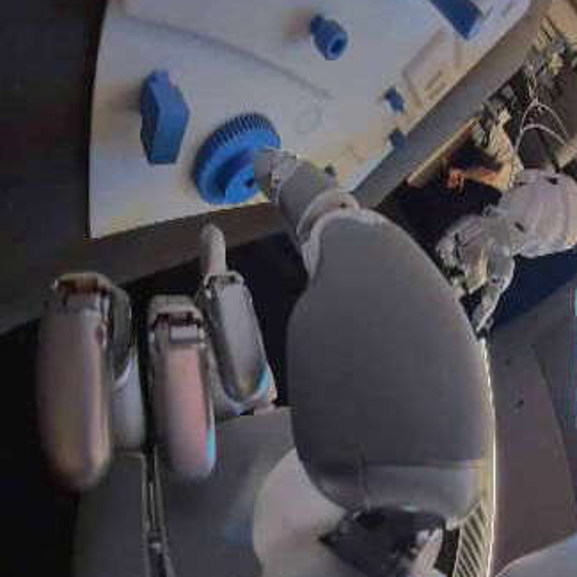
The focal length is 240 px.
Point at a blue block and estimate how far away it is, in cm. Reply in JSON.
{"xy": [160, 118], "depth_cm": 6.9}
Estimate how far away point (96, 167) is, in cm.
9.3
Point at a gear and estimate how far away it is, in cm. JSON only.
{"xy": [235, 158], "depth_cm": 13.2}
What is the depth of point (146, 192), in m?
0.130
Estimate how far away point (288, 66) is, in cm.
10.9
